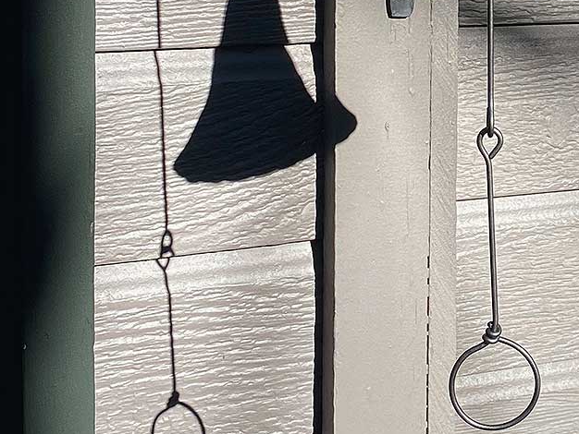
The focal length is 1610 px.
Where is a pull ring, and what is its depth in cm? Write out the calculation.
Pixel: (475, 348)
Endpoints: (487, 429), (501, 328)
Span in pixels = √((501 - 487)² + (429 - 328)²) = 102 px
Actual span ≈ 8.3 cm
Depth = focal length × actual span / span in pixels = 1610 × 8.3 / 102 = 131.0 cm
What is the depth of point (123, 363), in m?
1.401
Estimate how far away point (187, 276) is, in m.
1.418
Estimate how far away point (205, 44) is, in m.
1.418
